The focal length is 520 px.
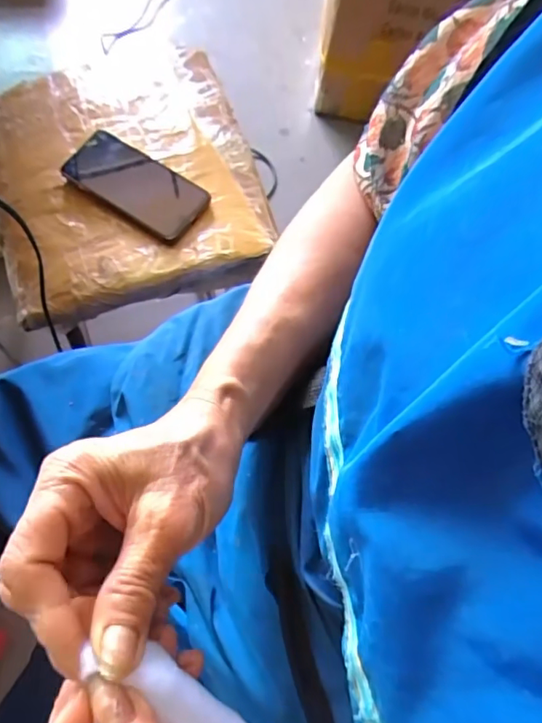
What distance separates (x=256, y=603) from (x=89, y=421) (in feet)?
0.574

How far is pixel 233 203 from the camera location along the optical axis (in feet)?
2.075

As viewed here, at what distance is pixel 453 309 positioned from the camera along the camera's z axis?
0.173 meters

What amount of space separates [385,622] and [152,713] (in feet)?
0.281

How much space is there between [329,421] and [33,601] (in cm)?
13.5

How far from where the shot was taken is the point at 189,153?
65.1cm

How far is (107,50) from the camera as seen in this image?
1.437 meters

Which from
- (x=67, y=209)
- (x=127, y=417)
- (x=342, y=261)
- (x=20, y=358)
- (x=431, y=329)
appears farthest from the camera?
(x=20, y=358)

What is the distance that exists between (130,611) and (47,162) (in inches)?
24.35

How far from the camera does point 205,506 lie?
19.7 cm

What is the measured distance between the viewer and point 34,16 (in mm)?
1460

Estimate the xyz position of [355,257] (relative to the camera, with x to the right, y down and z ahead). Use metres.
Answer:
(0.044, -0.055, 0.301)

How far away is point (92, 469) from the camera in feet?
0.611

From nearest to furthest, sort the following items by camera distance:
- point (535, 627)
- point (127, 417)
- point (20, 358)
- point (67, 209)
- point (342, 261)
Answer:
point (535, 627) → point (342, 261) → point (127, 417) → point (67, 209) → point (20, 358)

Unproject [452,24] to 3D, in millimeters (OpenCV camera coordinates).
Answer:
(83, -156, 276)

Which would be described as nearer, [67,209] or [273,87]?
[67,209]

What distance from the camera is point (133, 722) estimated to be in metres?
0.157

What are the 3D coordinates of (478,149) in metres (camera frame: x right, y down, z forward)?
(0.067, -0.068, 0.190)

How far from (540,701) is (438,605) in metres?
0.032

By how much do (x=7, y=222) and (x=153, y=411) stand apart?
1.335ft

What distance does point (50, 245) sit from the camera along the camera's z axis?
0.596 metres

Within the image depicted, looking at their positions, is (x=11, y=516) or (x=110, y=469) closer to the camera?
(x=110, y=469)

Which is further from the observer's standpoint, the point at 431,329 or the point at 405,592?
the point at 431,329
